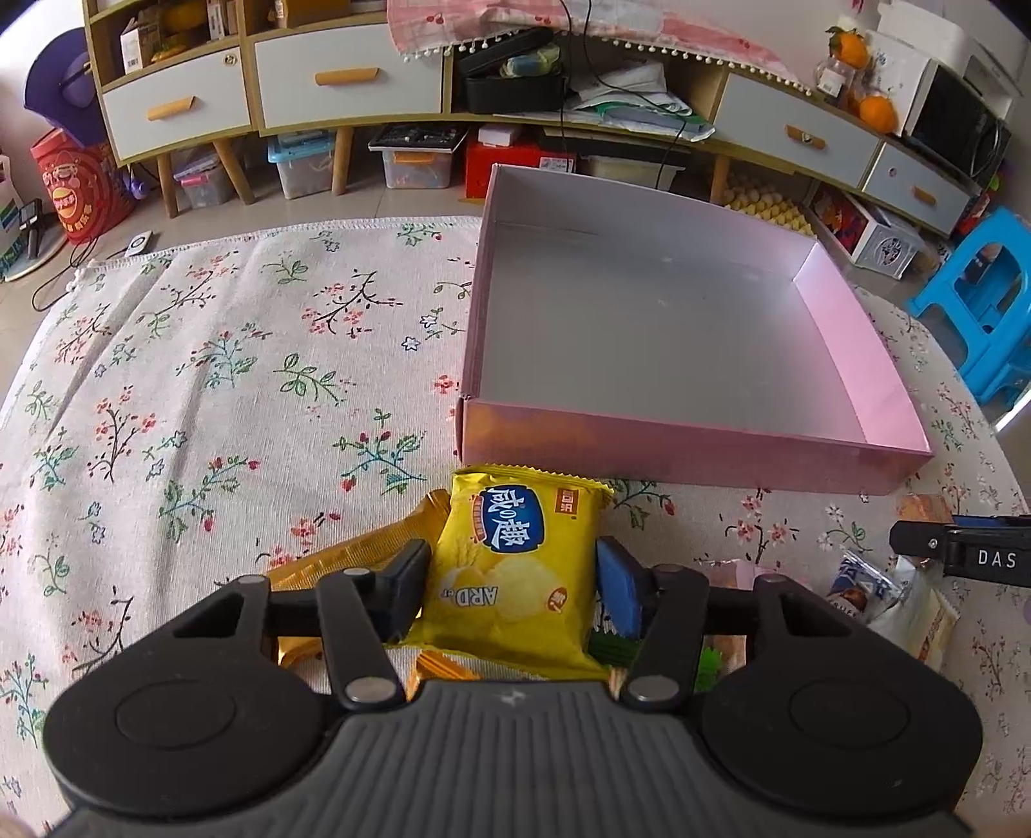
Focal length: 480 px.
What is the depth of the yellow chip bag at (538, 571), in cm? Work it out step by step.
Physical span ~ 4.8 cm
Edge pixels: (433, 548), (595, 584)
Apparent span = sqrt((595 - 433)**2 + (584 - 548)**2) = 166 px
Distance from the camera = focal length * physical span / apparent span = 480 * 4.8 / 166 = 13.9 cm
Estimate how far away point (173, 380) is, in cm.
21.0
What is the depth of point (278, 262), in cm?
26.2
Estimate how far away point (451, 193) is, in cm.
93.3
